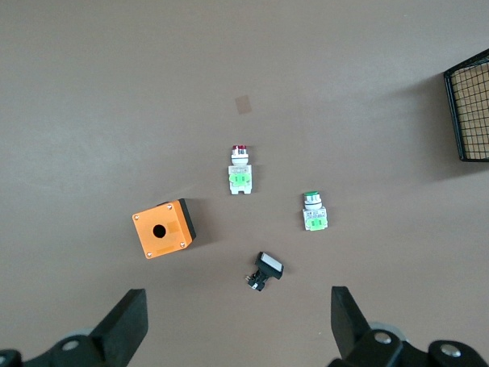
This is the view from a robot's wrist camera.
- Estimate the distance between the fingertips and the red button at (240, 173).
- 36.8 centimetres
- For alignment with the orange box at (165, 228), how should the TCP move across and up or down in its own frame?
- 14.6 centimetres to the left and 5.2 centimetres down
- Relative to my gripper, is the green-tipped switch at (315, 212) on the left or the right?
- right
